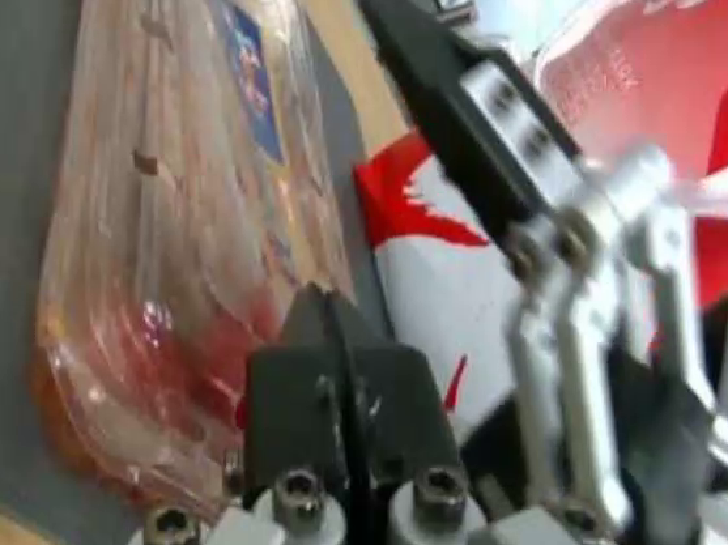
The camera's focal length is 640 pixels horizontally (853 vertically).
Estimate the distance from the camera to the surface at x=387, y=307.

~398 mm

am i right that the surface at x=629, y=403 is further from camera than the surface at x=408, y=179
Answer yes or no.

No

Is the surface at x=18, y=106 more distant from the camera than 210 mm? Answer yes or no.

No

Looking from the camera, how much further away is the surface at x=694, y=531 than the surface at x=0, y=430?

~39 mm

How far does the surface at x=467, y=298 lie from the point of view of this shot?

~347 mm

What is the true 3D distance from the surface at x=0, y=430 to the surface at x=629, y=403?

~131 mm

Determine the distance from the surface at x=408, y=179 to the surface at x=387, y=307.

~63 mm

